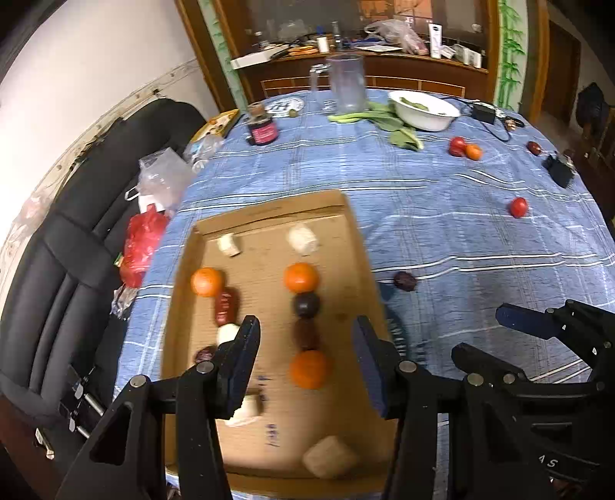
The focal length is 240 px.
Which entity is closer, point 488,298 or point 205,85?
point 488,298

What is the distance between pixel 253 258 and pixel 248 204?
10.6cm

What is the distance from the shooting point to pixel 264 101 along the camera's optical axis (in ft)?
1.995

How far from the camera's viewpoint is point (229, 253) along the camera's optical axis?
0.277m

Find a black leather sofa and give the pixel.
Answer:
(77, 269)

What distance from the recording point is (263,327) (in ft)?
0.746

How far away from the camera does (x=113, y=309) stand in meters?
0.672

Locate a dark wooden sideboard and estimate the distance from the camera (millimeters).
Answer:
[384,65], 678 millimeters

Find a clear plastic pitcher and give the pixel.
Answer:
[346, 83]

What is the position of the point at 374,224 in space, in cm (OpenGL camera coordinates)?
(8.3, 4.3, -27.8)

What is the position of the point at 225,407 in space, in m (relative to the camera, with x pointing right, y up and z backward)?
(-0.026, -0.048, -0.062)

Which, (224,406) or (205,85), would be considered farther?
(205,85)

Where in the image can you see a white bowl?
[423, 110]

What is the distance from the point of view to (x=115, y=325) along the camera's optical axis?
0.664m

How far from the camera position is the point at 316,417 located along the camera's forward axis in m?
0.171

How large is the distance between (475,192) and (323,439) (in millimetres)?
370

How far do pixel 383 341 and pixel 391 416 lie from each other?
0.035 metres

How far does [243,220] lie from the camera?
0.295 meters

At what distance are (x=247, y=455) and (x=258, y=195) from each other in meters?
0.337

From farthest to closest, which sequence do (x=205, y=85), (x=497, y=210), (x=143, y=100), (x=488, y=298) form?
(x=205, y=85), (x=143, y=100), (x=497, y=210), (x=488, y=298)

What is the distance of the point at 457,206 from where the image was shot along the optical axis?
0.273 metres
